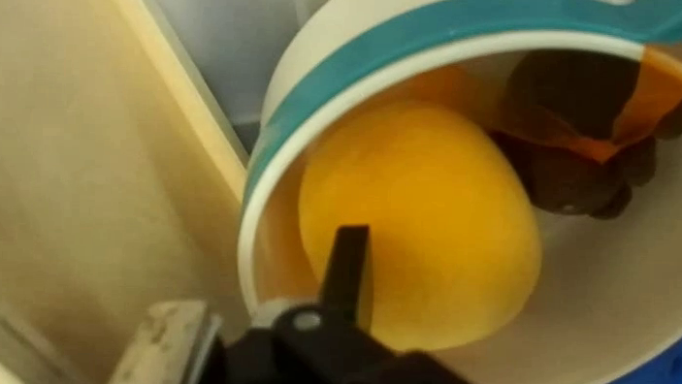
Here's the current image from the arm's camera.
Q: If I'm looking through this camera, how far away is the brown plushie at (578, 182)? Answer in a sentence.
A: The brown plushie at (578, 182) is at a depth of 191 mm.
Q: Check the photo: how much farther is the orange plushie at (438, 212) than the surface at (175, 358)? Answer in a sentence.
A: Depth-wise, the orange plushie at (438, 212) exceeds the surface at (175, 358) by 57 mm.
Q: For this image, determine the depth of the surface at (429, 254). Answer in a sentence.
A: The surface at (429, 254) appears at a camera distance of 166 mm.
Q: Along the viewing direction, how far away is the surface at (428, 268)? Answer in a sentence.
A: In camera coordinates, the surface at (428, 268) has a depth of 167 mm.
Q: In three-dimensional space, how far apart are the orange plushie at (438, 212) and the brown plushie at (578, 182)? Reply in plain English.
A: Straight-line distance, the orange plushie at (438, 212) to the brown plushie at (578, 182): 51 mm.
Q: From the camera, how far is the surface at (386, 364)? Answer in a sentence.
A: The range from the camera to the surface at (386, 364) is 99 mm.
Q: distance the surface at (386, 364) and the surface at (428, 268)
Answer in a sentence.
A: A straight line from the surface at (386, 364) to the surface at (428, 268) would be 70 mm long.
Q: The surface at (477, 357) and the surface at (313, 111): which is further from the camera? Answer in a sentence.
A: Between the surface at (477, 357) and the surface at (313, 111), the more distant from the lens is the surface at (477, 357).
